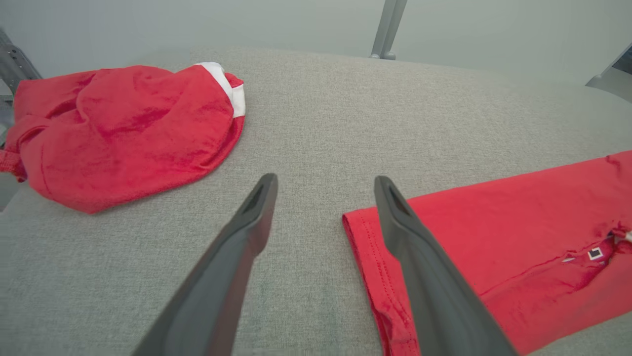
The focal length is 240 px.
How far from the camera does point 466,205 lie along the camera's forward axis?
22.3 centimetres

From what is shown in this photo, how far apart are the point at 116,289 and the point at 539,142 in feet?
1.566

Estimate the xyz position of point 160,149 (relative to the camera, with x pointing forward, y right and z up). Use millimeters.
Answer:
(218, -140, 20)

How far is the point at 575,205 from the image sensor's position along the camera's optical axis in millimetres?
238

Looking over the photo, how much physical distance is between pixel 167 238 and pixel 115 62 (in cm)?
68.7

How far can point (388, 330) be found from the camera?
0.163 m

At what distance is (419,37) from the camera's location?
697mm

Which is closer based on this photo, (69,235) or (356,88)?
(69,235)

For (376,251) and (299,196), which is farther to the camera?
(299,196)

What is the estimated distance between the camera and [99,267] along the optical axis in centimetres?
17.4

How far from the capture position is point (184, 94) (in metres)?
0.223

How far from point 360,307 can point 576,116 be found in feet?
1.558

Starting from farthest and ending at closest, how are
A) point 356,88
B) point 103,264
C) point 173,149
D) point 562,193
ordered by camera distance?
point 356,88 → point 562,193 → point 173,149 → point 103,264

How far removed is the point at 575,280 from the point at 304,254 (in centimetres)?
23.8

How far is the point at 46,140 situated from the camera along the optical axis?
0.601 ft

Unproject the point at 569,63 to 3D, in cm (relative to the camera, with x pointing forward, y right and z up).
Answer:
(81.7, 92.2, 39.2)

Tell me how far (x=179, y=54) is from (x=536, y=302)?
0.522m

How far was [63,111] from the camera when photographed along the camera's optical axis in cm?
22.7

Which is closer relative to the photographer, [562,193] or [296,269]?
[296,269]

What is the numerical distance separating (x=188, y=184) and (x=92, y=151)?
0.263 feet

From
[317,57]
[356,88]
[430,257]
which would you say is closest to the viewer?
[430,257]

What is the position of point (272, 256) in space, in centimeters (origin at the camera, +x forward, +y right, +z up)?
(19.1, -3.3, -6.8)

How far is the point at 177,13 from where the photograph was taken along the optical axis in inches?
22.02
